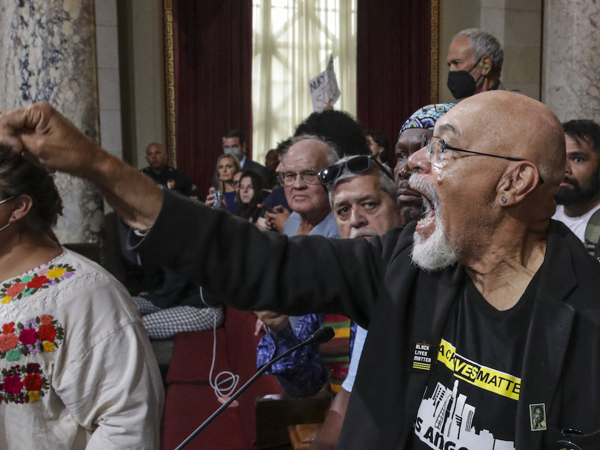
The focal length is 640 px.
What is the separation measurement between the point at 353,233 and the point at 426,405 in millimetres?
1082

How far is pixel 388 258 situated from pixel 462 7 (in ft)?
30.9

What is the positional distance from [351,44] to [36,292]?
904 centimetres

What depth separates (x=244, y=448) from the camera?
8.81ft

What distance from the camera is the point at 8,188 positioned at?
7.20 feet

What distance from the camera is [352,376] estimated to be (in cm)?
180

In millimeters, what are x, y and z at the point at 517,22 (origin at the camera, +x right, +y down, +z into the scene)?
(3071, -2858, 8960)

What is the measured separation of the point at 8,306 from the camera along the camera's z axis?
199cm

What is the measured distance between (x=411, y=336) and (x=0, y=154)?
1623 millimetres

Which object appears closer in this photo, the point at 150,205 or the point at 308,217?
the point at 150,205

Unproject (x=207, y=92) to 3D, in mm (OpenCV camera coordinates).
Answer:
(-1427, -2046, 10033)

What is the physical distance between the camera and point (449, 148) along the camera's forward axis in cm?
135

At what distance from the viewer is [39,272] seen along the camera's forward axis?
6.82 feet

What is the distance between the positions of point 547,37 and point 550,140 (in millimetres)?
5407

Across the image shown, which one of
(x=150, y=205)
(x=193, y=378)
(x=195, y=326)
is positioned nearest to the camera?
(x=150, y=205)

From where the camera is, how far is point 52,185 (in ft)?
7.71

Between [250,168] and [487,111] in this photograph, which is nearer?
[487,111]

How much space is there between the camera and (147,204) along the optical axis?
1227 millimetres

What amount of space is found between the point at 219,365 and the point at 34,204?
6.74 feet

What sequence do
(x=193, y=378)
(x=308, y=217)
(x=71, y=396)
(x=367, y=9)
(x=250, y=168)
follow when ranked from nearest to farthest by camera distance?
(x=71, y=396), (x=308, y=217), (x=193, y=378), (x=250, y=168), (x=367, y=9)

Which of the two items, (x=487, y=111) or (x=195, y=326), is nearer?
(x=487, y=111)

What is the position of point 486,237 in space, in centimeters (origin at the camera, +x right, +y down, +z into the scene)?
(39, 3, 133)

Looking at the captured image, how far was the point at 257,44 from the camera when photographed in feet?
33.4
